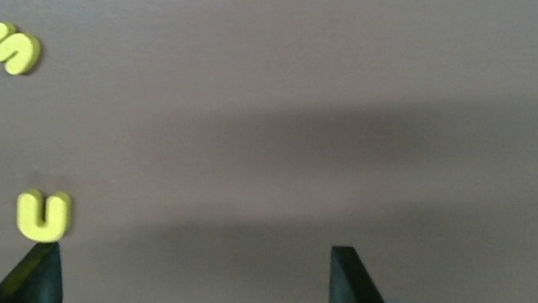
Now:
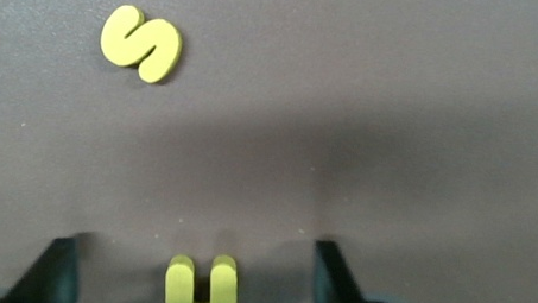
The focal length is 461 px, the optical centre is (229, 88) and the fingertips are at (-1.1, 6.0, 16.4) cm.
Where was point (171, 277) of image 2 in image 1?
[21, 203]
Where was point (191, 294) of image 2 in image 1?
[35, 214]
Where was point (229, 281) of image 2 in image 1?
[60, 205]
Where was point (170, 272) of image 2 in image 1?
[20, 199]
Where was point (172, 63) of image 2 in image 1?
[29, 63]
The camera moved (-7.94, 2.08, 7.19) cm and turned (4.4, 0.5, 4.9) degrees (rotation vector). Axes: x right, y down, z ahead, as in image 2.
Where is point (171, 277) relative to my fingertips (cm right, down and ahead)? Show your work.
In image 1: (21, 203)
Lens distortion: small
With the camera's turn undone = (21, 203) rotated by (-4.4, -0.5, -4.9) degrees = (23, 260)
Shift in x = 23 - 171 = -148 px
Pixels from centre = 23 - 229 = -206 px
Depth = (focal length * move right - pixels from centre * move ahead) / shift = (461 * (-7.94) - (-206) * 7.19) / (-148) = (-3660.34 - (-1481.14)) / (-148) = -2179.2 / (-148) = 14.7 cm
Right of the camera = (x - centre x) * depth / focal length = (171 - 229) * 14.7 / 461 = -1.8 cm
Down from the camera = (y - centre y) * depth / focal length = (277 - 88) * 14.7 / 461 = 6.0 cm
From the fingertips = (right, down, depth) - fingertips = (-1.8, 6.0, 14.7) - (-1.1, 6.0, 16.4) = (-0.7, 0.0, -1.7) cm
Between the fingers? yes
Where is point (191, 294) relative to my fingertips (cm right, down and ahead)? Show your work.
In image 1: (35, 214)
Lens distortion: small
With the camera's turn undone = (35, 214) rotated by (-4.4, -0.5, -4.9) degrees = (39, 270)
Shift in x = 39 - 191 = -152 px
Pixels from centre = 39 - 229 = -190 px
Depth = (focal length * move right - pixels from centre * move ahead) / shift = (461 * (-7.94) - (-190) * 7.19) / (-152) = (-3660.34 - (-1366.1)) / (-152) = -2294.24 / (-152) = 15.1 cm
Right of the camera = (x - centre x) * depth / focal length = (191 - 229) * 15.1 / 461 = -1.2 cm
Down from the camera = (y - centre y) * depth / focal length = (294 - 88) * 15.1 / 461 = 6.7 cm
From the fingertips = (right, down, depth) - fingertips = (-1.2, 6.7, 15.1) - (-1.1, 6.0, 16.4) = (-0.1, 0.7, -1.3) cm
Between the fingers? yes
